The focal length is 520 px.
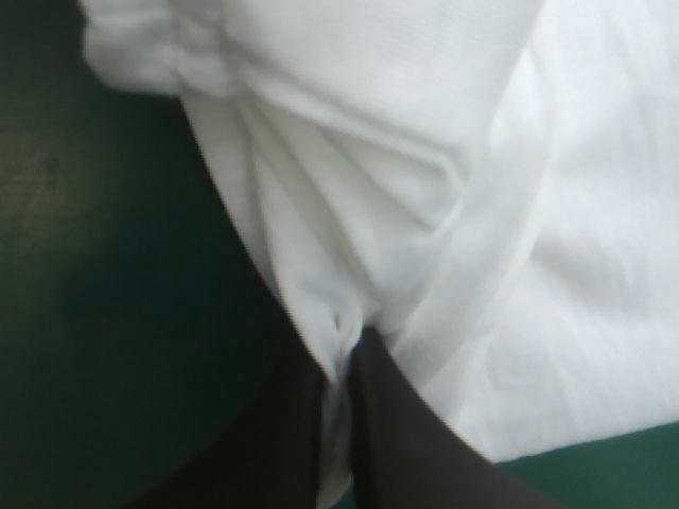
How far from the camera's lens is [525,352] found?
129 mm

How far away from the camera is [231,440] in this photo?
0.243 ft

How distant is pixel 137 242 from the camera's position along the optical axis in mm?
101

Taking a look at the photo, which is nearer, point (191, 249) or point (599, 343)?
point (191, 249)

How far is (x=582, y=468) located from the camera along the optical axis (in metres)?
0.139

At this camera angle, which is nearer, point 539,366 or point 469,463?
point 469,463

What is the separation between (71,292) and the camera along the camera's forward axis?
4.07 inches

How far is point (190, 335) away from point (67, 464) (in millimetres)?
43

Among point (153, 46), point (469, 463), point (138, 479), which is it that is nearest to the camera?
point (469, 463)

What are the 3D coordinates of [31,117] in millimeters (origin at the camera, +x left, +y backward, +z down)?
(53, -92, -19)

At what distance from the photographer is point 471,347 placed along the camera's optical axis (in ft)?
0.409

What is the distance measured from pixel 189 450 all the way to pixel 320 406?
0.135ft

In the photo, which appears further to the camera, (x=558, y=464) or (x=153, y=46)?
(x=558, y=464)

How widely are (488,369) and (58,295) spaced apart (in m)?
0.097

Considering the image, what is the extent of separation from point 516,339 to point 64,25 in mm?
115

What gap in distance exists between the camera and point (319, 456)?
0.322 ft

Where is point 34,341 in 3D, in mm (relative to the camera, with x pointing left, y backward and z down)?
(60, -106, 23)

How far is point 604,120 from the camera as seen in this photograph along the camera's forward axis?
12.9 centimetres

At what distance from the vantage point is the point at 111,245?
101mm

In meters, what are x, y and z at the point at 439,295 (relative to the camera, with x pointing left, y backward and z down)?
(-0.024, -0.121, 0.016)

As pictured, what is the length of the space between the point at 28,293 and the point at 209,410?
4.4cm

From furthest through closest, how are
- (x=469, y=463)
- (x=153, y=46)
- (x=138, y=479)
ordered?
(x=138, y=479) → (x=153, y=46) → (x=469, y=463)

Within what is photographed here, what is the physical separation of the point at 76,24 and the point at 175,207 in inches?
1.37
